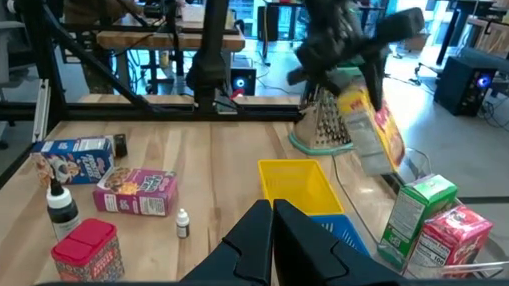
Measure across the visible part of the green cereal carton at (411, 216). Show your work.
True size ≈ 14.2 cm
Endpoints: (381, 255), (442, 177)
Size in pixels = sqrt((442 - 381)^2 + (255 - 177)^2) = 99 px
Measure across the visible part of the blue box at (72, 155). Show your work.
True size ≈ 7.9 cm
Endpoints: (71, 139), (74, 183)
Size in pixels = sqrt((74 - 71)^2 + (183 - 139)^2) = 44 px
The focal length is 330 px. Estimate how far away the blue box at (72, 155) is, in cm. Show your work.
Distance from the camera = focal length * true size / size in pixels = 330 * 7.9 / 44 = 59.2 cm
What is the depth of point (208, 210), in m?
0.553
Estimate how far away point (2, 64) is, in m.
2.158
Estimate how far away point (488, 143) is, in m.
2.718
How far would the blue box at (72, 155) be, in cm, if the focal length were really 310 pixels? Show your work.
Distance from the camera = focal length * true size / size in pixels = 310 * 7.9 / 44 = 55.7 cm
